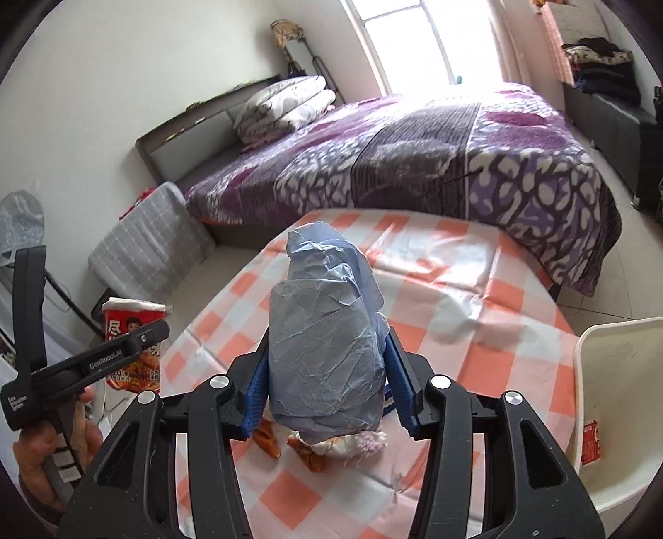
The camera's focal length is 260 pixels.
[request] is the point at (286, 488) behind the point at (305, 418) depth-wise
[reply] yes
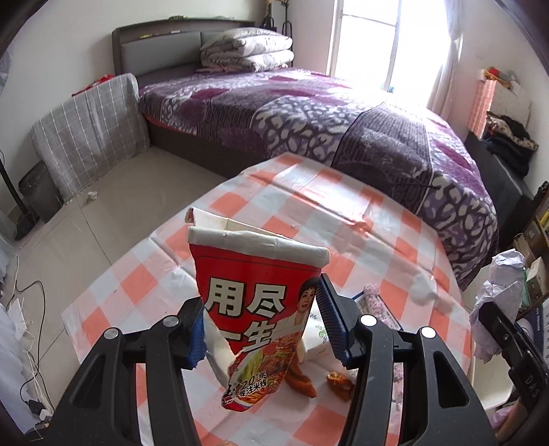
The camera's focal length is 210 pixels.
[request] is the point at (222, 55) behind the point at (168, 341) depth-wise
[reply] yes
